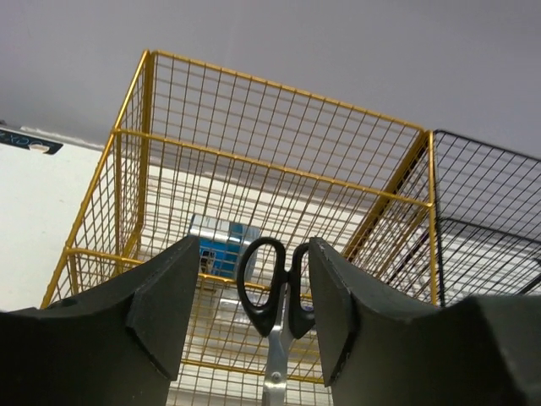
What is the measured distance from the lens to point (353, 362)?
73 mm

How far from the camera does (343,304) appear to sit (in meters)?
0.079

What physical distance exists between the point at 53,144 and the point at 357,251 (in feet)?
1.576

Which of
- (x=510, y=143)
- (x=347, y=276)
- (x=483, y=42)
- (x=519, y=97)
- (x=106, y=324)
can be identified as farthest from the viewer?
(x=510, y=143)

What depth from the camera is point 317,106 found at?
0.505 metres

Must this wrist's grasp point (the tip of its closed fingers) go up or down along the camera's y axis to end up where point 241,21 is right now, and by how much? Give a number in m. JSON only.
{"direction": "up", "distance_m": 0.261}

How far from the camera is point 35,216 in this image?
40.4 centimetres

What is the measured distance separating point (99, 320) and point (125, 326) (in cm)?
1.2

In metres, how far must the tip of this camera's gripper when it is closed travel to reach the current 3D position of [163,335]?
0.060

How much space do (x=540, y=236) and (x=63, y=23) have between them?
90.8 centimetres

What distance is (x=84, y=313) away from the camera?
0.062 m

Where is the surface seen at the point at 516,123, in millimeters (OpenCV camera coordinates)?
(393, -130, 512)

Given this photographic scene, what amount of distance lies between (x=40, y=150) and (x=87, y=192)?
14.36 inches

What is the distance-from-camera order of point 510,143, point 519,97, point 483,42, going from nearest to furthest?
point 483,42 → point 519,97 → point 510,143

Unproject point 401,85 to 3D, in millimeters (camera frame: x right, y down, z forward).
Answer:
(200, -177, 481)

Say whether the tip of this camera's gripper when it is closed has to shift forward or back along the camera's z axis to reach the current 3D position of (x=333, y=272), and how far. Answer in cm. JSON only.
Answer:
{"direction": "back", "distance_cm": 5.1}

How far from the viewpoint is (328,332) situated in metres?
0.098

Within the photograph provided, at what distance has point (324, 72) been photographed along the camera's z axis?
474 millimetres

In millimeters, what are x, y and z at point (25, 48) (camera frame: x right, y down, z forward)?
(-338, -223, 466)

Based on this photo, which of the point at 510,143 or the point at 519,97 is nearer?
the point at 519,97

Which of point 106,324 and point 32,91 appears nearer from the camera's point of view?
point 106,324

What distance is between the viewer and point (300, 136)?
0.538 m

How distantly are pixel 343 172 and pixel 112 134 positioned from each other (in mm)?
427

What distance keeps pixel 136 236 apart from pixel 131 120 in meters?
0.150

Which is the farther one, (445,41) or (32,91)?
(32,91)

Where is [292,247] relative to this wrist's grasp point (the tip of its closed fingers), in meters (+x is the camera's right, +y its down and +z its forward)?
(0.045, 0.042, 0.325)

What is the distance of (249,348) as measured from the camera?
34.9 centimetres
